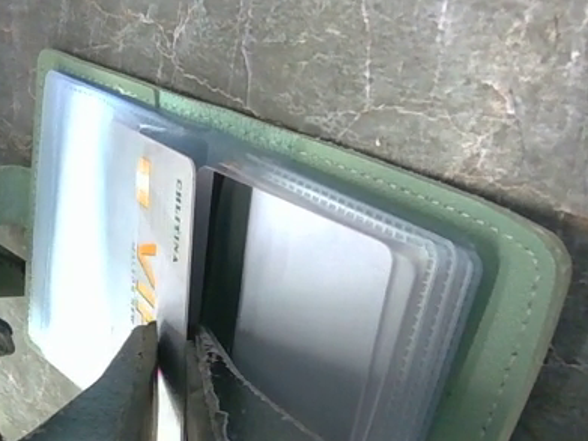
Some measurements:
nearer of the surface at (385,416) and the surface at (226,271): The surface at (385,416)
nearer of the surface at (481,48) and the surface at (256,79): The surface at (481,48)
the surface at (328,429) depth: 13 centimetres
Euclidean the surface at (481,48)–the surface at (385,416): 6 centimetres
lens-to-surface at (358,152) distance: 13 centimetres
